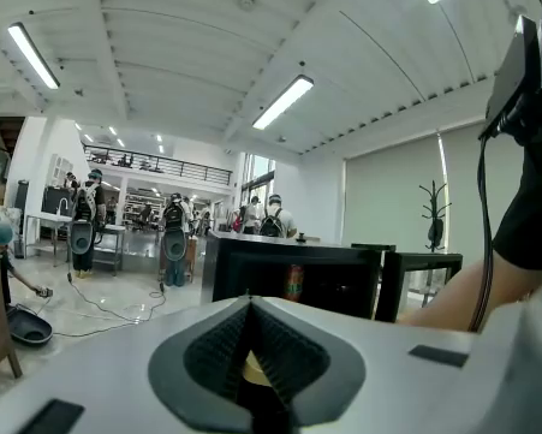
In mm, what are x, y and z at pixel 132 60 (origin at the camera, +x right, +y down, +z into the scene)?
(-1569, -1859, 1342)

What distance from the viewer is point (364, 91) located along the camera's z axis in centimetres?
191.1

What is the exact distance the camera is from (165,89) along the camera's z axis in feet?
6.411

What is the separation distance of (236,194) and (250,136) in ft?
5.040

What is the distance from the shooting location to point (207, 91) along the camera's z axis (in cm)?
209.8

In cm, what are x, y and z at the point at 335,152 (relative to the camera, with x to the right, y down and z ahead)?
(122.4, -119.2, 322.4)

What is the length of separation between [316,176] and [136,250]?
377.7 centimetres

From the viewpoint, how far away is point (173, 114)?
259.9 cm

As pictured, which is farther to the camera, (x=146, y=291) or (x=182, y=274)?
(x=182, y=274)

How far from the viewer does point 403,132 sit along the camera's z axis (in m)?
2.193

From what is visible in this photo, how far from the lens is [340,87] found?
1.895 m

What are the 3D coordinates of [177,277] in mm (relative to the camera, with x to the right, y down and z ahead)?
(-1400, 932, 2465)

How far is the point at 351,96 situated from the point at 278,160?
1985 mm

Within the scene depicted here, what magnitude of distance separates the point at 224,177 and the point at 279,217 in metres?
2.645

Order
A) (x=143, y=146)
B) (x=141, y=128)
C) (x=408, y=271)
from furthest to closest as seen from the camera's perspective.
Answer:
(x=143, y=146) > (x=141, y=128) > (x=408, y=271)

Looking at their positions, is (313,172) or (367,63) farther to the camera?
(313,172)

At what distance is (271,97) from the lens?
2.213 meters

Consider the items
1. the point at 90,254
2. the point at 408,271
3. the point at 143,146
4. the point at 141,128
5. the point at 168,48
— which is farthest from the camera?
the point at 143,146

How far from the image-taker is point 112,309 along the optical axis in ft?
4.439

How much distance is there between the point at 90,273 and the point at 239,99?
3345 mm

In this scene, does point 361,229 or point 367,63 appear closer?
point 367,63

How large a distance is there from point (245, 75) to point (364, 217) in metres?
2.765

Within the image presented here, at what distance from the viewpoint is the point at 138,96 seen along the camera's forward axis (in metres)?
2.017
